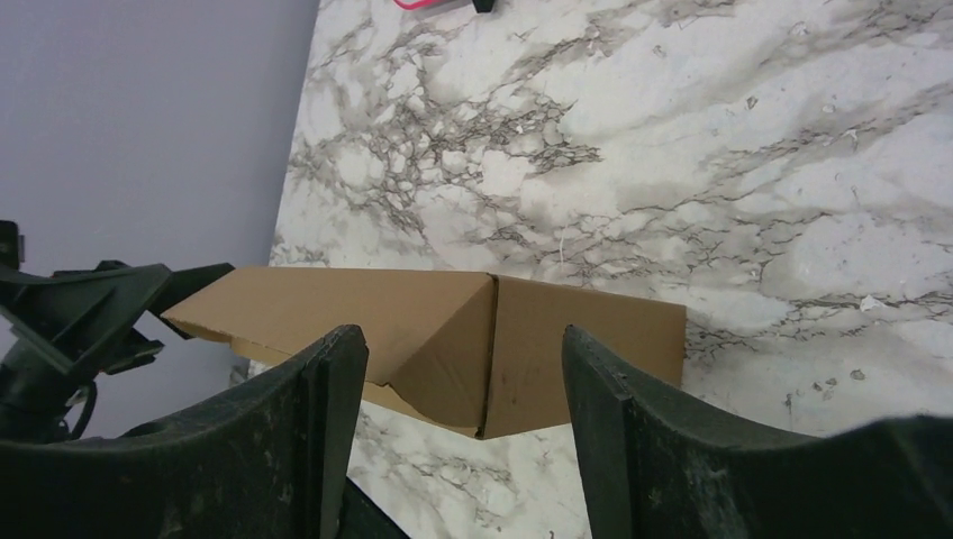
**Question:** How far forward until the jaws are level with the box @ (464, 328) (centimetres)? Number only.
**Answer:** 1.4

